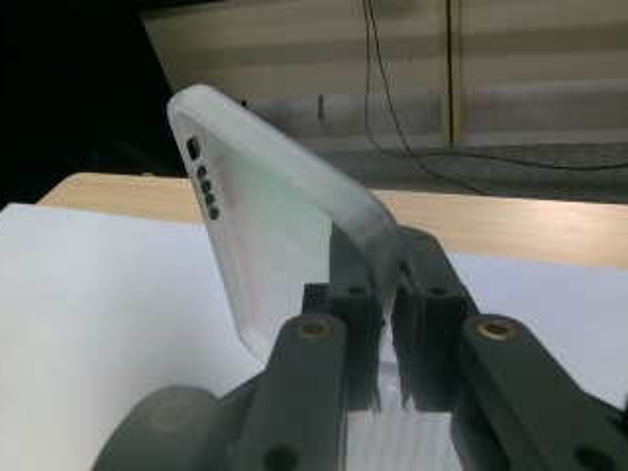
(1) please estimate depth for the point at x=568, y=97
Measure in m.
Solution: Roughly 1.638 meters
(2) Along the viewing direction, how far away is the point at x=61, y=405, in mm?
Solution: Roughly 364 millimeters
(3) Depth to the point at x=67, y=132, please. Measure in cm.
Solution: Roughly 143.3 centimeters
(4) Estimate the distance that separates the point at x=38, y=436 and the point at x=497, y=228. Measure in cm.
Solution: Roughly 43.7 centimeters
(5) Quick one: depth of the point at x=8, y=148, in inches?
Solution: Roughly 48.4 inches
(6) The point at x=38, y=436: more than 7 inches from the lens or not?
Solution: Yes
